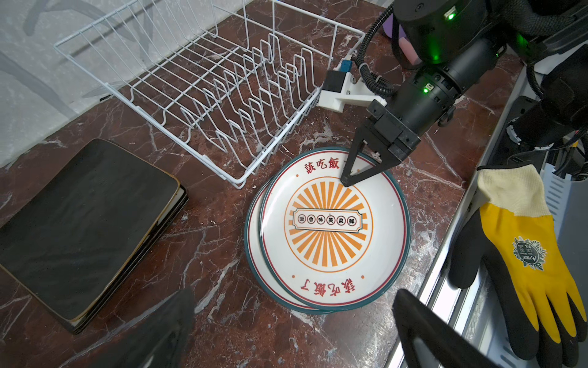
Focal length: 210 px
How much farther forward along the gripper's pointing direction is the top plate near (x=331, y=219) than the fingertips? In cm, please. Around 18.0 cm
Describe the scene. A black robotic gripper reaches over two stacked round plates with a sunburst design and Chinese characters on a reddish-brown marbled countertop. A white wire rack stands behind them and a dark, flat, book-like object lies to the left. A yellow and black glove is at the right, near the edge of the counter.
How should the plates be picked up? Grip them gently by the rim and keep them level, as they may chip or break if dropped.
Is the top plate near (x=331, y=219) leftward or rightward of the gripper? Right
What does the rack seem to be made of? It seems to be made of metal wire with a white coating.
